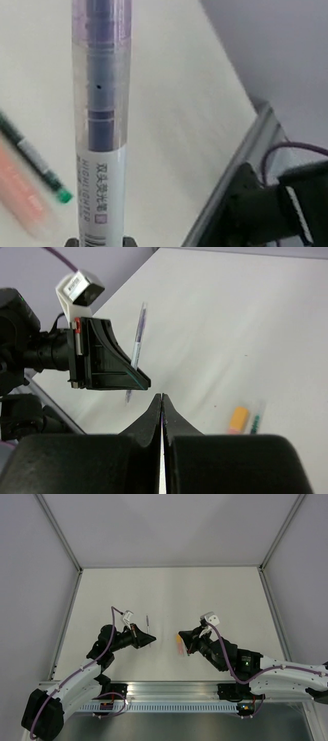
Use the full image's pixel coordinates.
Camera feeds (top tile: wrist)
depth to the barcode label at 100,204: 93 mm
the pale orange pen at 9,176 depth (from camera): 303 mm
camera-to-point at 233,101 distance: 711 mm
